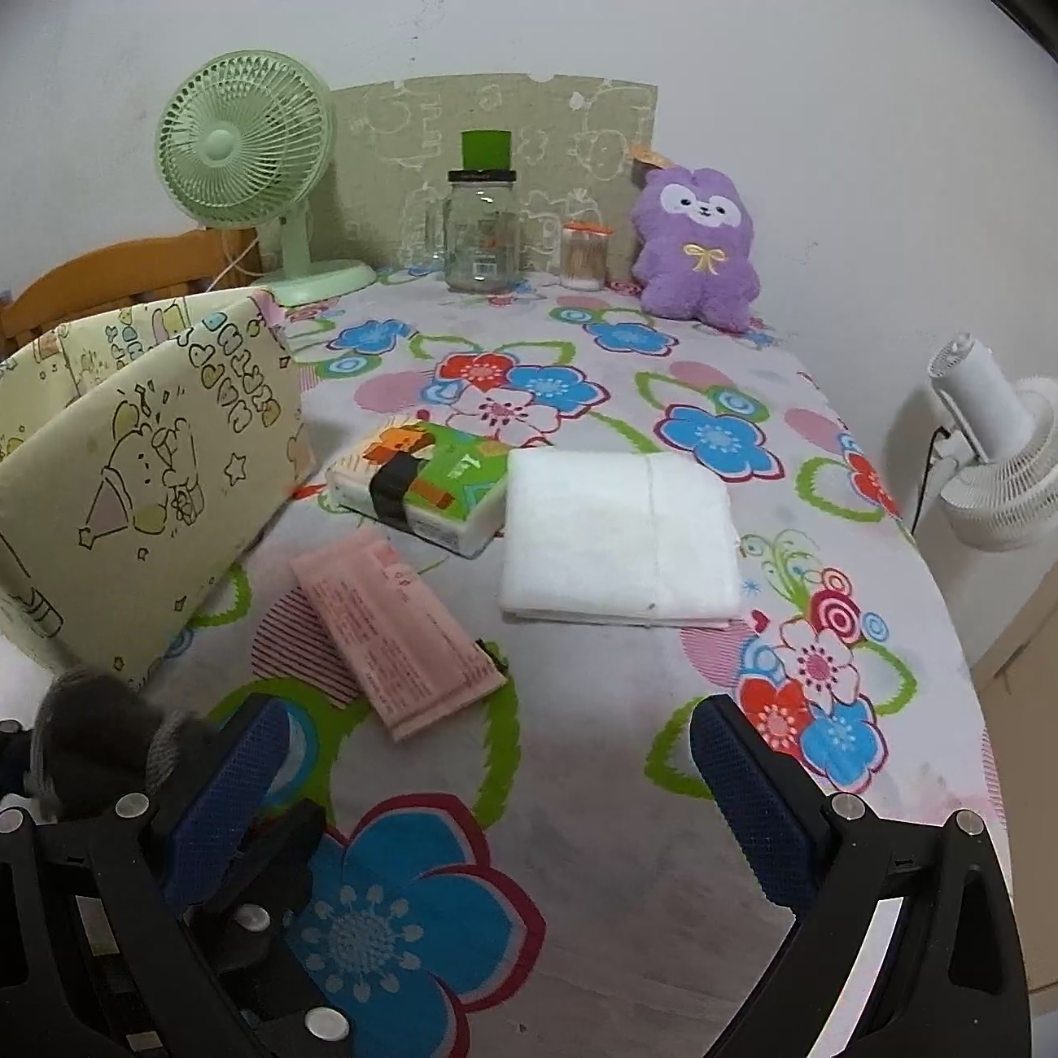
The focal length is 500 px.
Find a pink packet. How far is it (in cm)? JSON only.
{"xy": [417, 666], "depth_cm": 15.1}
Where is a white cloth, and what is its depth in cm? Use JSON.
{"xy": [612, 538], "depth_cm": 17.1}
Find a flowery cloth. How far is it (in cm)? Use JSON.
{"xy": [535, 876], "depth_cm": 11.2}
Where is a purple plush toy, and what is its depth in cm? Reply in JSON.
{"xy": [693, 266], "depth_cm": 40.7}
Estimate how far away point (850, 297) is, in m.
0.47
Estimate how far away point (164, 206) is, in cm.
54.2
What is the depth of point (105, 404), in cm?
10.8
